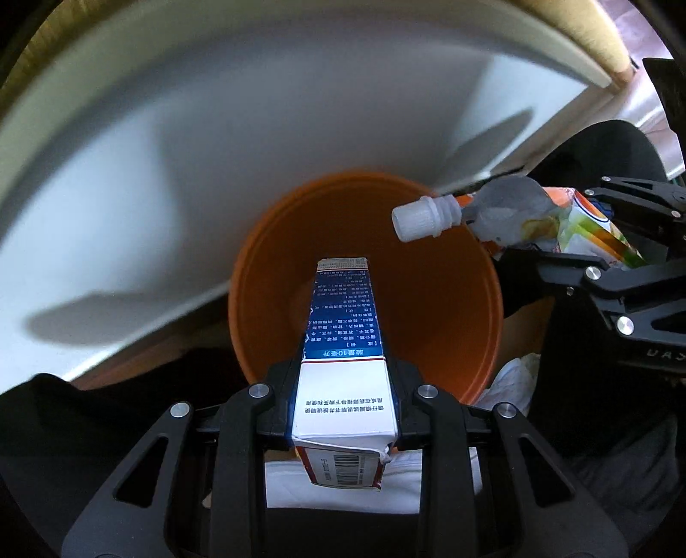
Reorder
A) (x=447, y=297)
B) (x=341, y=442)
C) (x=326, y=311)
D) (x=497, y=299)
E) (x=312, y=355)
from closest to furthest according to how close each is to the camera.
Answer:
(x=341, y=442) → (x=312, y=355) → (x=326, y=311) → (x=497, y=299) → (x=447, y=297)

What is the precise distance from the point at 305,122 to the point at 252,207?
0.096m

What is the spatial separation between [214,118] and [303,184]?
120 millimetres

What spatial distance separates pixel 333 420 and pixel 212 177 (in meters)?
0.159

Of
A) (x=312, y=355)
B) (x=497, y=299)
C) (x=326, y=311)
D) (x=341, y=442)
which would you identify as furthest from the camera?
(x=497, y=299)

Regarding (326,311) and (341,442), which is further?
(326,311)

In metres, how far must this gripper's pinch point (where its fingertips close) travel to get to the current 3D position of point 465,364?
0.144

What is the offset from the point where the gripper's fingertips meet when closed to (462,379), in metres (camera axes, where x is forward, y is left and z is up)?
(0.076, -0.105, -0.055)

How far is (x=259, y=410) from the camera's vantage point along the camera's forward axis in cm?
6.9

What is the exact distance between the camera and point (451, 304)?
0.822 feet

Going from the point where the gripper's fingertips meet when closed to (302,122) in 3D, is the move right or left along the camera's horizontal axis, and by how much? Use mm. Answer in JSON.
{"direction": "left", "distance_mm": 27}

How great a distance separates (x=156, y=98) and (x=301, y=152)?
0.382 feet

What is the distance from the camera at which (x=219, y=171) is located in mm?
148

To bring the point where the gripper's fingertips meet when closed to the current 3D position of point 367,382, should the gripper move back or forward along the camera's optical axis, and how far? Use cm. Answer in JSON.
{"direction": "back", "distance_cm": 5.1}

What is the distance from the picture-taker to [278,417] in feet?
0.227

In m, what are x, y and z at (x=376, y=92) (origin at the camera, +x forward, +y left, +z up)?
(0.144, -0.021, 0.125)

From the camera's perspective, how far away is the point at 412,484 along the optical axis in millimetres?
162

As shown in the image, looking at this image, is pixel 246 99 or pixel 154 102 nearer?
pixel 154 102

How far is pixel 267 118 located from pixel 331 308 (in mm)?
113

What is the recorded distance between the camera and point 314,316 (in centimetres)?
11.2

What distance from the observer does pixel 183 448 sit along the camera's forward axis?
5.0 cm

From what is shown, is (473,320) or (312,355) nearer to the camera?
(312,355)

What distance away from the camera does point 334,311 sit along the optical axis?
0.114 metres

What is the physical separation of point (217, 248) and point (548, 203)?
0.904 feet

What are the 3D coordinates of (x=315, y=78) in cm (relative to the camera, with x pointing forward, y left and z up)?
(11.3, 1.6, 10.9)

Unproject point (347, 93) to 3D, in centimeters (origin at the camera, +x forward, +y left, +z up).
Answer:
(13.5, -0.2, 11.6)

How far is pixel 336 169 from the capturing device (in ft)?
0.737
